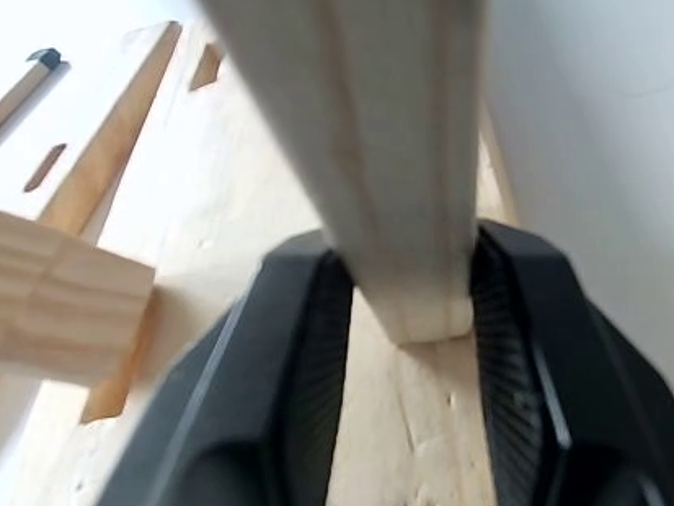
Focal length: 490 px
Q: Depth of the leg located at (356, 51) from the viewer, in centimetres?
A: About 5.0 centimetres from the camera.
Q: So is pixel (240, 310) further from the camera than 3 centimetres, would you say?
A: yes
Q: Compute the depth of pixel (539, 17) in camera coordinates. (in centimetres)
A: 18.3 centimetres.
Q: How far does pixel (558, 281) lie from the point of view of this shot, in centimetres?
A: Approximately 6.6 centimetres.
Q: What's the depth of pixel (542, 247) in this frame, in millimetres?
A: Roughly 74 millimetres from the viewpoint.
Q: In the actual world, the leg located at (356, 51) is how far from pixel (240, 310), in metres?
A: Somewhere around 0.038 metres.
